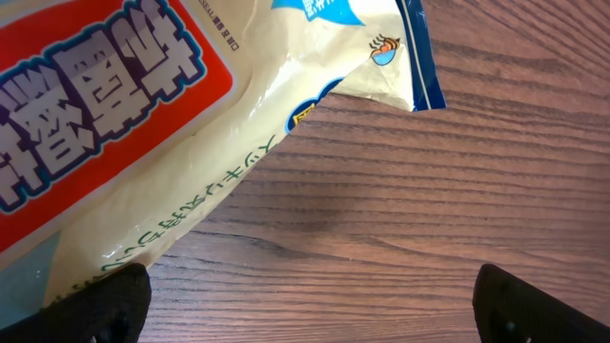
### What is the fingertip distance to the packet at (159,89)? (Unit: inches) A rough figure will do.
About 3 inches from the packet at (159,89).

